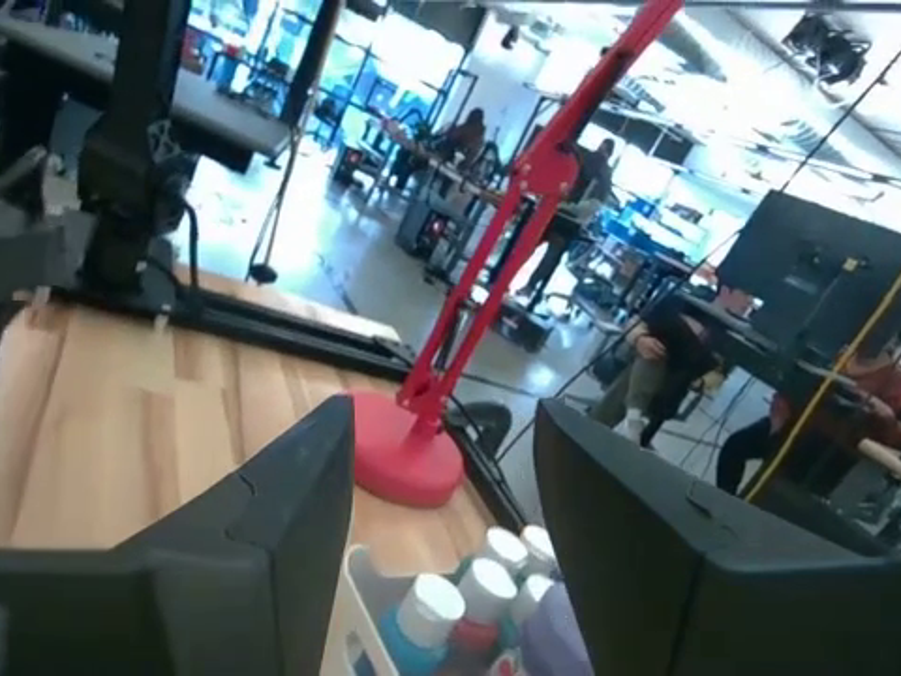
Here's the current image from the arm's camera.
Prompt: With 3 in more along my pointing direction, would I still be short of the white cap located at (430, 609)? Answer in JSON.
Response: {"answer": true}

